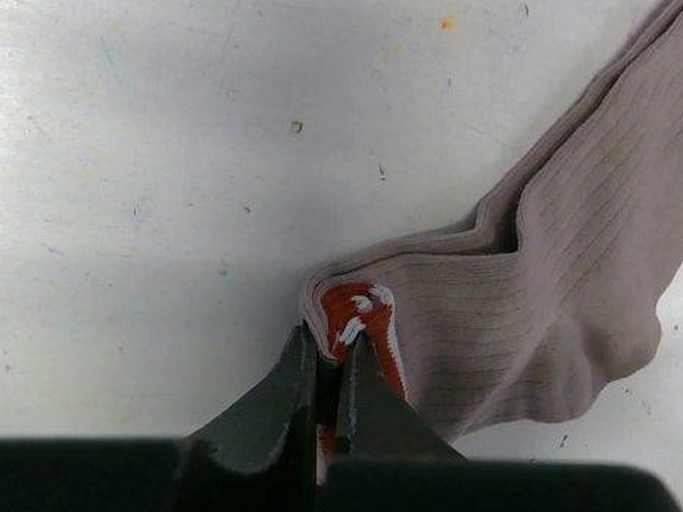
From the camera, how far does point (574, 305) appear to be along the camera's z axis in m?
0.189

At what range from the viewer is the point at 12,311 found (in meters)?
0.131

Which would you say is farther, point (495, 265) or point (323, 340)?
point (495, 265)

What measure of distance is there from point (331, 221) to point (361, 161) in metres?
0.017

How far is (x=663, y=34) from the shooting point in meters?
0.160

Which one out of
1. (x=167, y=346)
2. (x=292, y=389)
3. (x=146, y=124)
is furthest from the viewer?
(x=167, y=346)

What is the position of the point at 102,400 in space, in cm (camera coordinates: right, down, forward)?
(-6.1, 3.7, 14.8)

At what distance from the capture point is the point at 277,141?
0.136 metres

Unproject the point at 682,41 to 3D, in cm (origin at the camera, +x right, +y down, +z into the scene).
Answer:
(9.8, -6.2, 16.3)

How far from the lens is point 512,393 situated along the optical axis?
0.195m

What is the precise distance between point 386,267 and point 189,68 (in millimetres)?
71

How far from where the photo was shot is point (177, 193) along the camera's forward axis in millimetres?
133

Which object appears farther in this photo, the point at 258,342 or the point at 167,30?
the point at 258,342

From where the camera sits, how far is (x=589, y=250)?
0.180 metres

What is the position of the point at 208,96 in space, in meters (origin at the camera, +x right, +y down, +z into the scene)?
(-0.029, -0.034, 0.126)

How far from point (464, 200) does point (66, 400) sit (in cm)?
11.6

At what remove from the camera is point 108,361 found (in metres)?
0.144

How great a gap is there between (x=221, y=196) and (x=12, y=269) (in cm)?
4.8

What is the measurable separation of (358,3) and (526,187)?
0.229 feet

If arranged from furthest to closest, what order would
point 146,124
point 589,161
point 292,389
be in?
point 589,161
point 146,124
point 292,389

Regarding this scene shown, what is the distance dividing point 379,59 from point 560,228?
0.079 meters

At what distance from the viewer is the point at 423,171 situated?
0.500 ft

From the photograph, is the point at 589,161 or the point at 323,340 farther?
the point at 589,161
